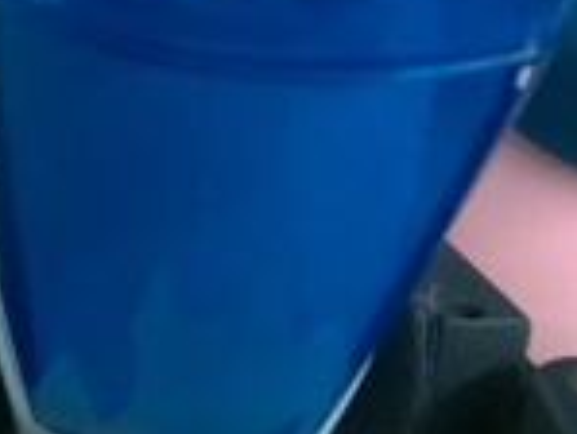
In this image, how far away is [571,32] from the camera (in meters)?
0.092

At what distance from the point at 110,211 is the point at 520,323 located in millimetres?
42

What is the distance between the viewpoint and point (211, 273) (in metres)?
0.063

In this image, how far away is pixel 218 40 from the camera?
53mm

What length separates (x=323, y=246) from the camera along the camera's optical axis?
0.065m

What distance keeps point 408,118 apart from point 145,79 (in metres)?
0.018

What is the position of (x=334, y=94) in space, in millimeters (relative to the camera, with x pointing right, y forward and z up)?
(3, 56, 8)

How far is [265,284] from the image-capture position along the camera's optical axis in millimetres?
65

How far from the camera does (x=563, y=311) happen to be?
0.097 m

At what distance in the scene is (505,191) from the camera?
0.345 ft

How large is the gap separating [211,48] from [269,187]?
0.011 meters

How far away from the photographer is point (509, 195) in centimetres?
10.5

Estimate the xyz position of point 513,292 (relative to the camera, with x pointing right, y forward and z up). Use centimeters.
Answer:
(2.2, 9.5, -0.8)

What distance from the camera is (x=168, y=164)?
57 mm

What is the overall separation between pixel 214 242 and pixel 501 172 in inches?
2.08

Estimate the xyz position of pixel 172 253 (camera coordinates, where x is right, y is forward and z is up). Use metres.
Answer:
(-0.009, 0.062, -0.003)
